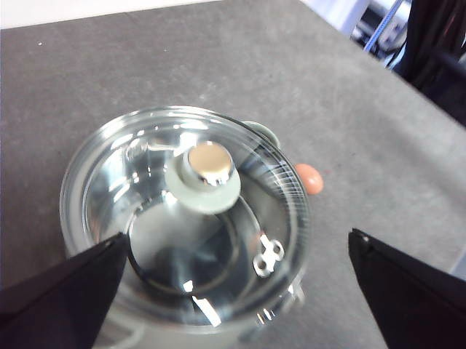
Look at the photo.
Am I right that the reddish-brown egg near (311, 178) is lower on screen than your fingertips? no
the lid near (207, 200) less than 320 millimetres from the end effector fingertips yes
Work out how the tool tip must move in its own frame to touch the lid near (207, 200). left by 27 millimetres, down by 50 millimetres, forward by 148 millimetres
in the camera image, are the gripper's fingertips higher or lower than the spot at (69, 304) higher
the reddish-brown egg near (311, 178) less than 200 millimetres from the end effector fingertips no
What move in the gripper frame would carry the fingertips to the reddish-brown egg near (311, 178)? right by 117 millimetres, down by 120 millimetres, forward by 381 millimetres
